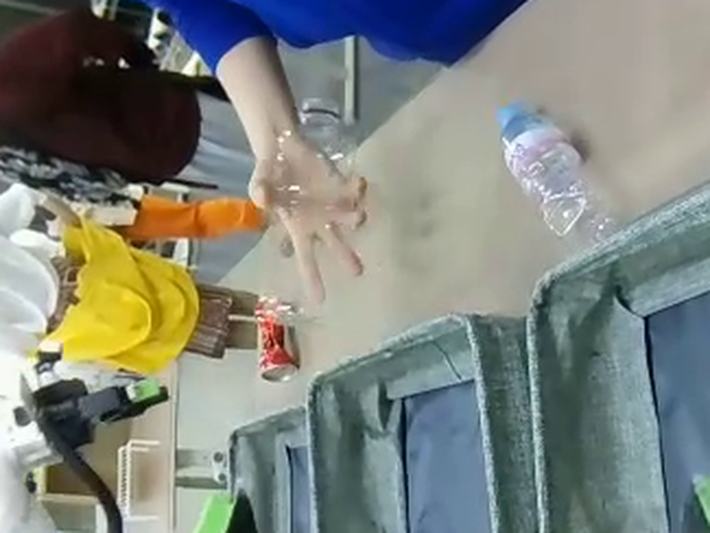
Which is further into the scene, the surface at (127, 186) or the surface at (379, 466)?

The surface at (127, 186) is the more distant one.

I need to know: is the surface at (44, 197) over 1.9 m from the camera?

yes

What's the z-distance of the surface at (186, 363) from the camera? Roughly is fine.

Somewhere near 2.7 m.

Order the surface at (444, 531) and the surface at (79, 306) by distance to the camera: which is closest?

The surface at (444, 531) is the nearer one.

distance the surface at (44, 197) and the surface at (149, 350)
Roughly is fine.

They're about 0.6 m apart.

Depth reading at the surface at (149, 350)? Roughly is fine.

About 2.6 m.

